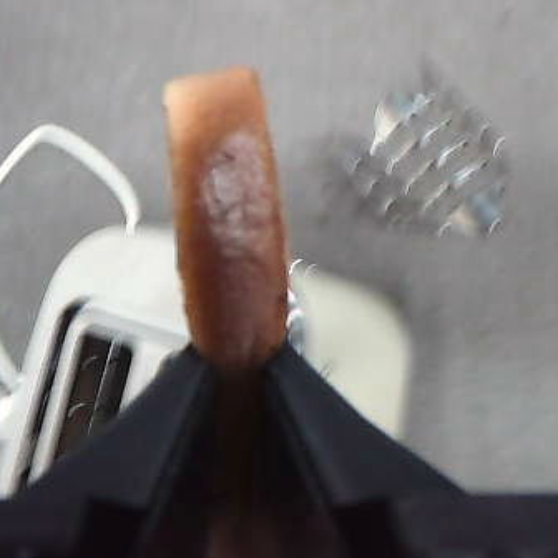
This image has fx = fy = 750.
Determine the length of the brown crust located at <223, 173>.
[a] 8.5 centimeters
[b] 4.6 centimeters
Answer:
[b] 4.6 centimeters
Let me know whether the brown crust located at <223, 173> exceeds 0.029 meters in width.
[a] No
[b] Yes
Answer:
[a] No
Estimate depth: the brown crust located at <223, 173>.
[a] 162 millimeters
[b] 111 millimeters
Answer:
[b] 111 millimeters
